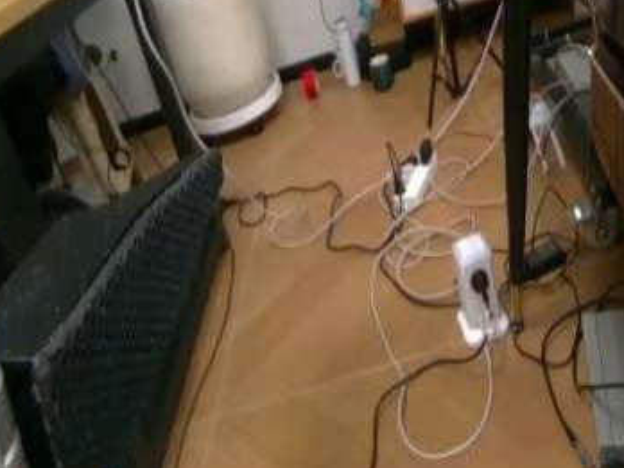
Operator: What's the 3D distance the spot at pixel (305, 416) to the spot at pixel (585, 81)?
1) 102 cm 2) 384 cm 3) 198 cm
Robot: 1
Operator: Between the spot at pixel (286, 216) and the spot at pixel (585, 81), which is further from where the shot was taken?
1) the spot at pixel (585, 81) 2) the spot at pixel (286, 216)
Robot: 2
Operator: Tell me the distance from the viewpoint to the spot at pixel (305, 416).
1) 175 cm 2) 246 cm 3) 347 cm 4) 124 cm
Robot: 4
